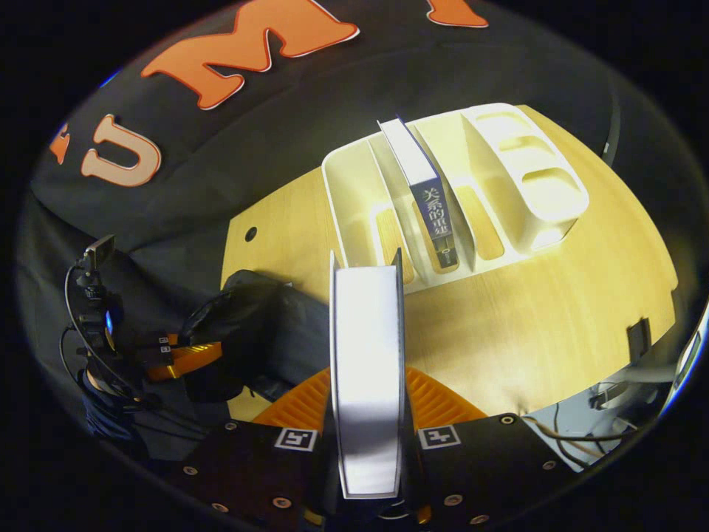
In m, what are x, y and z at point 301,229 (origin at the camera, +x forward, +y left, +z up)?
(0.594, 0.136, 0.107)

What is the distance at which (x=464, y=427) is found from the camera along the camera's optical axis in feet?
0.197

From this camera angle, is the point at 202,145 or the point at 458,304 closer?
the point at 458,304

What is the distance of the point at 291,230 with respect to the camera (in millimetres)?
612

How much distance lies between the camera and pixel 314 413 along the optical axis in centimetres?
8.7

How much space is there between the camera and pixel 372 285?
128 mm

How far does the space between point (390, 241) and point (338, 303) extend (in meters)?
0.358

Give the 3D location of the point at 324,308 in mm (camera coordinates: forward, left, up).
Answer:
(435, 56, -90)

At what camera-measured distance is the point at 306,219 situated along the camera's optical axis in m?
0.598

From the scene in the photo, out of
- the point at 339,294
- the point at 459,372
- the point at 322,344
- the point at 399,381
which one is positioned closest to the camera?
the point at 399,381

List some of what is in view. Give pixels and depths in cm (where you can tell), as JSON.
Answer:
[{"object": "cream shelf", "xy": [478, 185], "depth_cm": 38.8}, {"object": "bag", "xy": [256, 325]}, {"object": "book", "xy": [365, 369], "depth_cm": 11.1}]

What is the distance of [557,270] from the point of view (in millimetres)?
265

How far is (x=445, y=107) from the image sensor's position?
444mm

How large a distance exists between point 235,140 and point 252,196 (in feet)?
0.897

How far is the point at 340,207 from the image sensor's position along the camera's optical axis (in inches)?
14.42

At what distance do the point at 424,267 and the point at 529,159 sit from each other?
280 mm

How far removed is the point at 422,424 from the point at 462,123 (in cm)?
41.4

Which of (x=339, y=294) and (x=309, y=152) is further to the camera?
(x=309, y=152)
